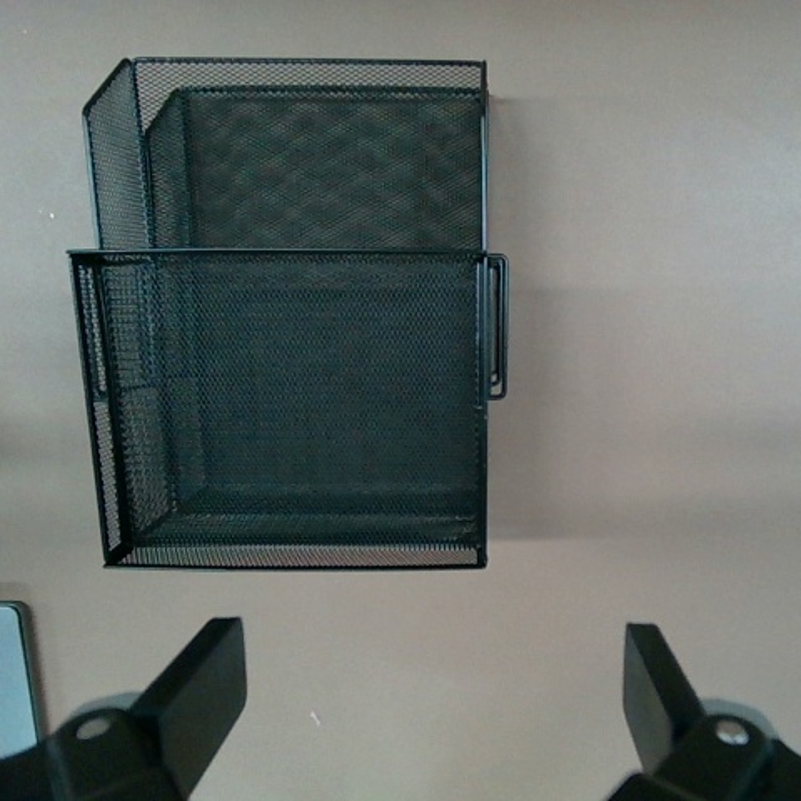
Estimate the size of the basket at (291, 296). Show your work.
Actual size ≈ 26.6 cm
Edge pixels: (77, 312), (505, 316)
Size in pixels = √((505 − 77)² + (316 − 312)²) = 428 px
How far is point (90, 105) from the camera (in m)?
0.385
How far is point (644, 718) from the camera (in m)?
0.130
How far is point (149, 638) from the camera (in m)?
0.575
